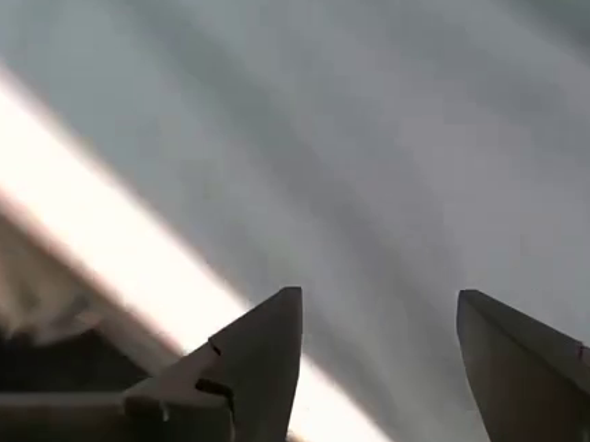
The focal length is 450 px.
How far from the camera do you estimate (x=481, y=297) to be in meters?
0.096

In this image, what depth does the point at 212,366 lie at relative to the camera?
0.066m

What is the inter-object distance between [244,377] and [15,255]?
0.776 ft

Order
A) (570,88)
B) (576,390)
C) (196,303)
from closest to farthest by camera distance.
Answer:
1. (576,390)
2. (570,88)
3. (196,303)

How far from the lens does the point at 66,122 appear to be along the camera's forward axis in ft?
0.739

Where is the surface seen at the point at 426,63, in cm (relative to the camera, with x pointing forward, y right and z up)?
(18.1, 5.5, 6.5)

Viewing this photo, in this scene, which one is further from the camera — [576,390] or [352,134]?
[352,134]

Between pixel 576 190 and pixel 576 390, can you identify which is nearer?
pixel 576 390

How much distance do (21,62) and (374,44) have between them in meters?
0.166

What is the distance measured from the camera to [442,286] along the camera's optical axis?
0.661 ft

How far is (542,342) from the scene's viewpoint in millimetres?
72

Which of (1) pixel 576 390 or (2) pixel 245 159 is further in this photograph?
(2) pixel 245 159

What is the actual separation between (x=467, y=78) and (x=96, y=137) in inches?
6.81

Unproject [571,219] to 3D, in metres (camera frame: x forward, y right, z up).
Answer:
(0.181, 0.120, 0.001)

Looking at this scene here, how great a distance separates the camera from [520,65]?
0.566 ft

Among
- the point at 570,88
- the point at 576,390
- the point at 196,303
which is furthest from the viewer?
the point at 196,303

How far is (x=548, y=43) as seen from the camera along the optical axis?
0.168 meters

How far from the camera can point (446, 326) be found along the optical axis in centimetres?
20.5

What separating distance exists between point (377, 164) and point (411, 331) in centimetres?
8.3

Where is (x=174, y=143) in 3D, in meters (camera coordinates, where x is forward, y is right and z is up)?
(0.215, -0.056, 0.036)

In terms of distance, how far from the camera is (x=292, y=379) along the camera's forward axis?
3.64 inches

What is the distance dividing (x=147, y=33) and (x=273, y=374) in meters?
0.180

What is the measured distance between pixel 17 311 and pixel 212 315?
11.7cm
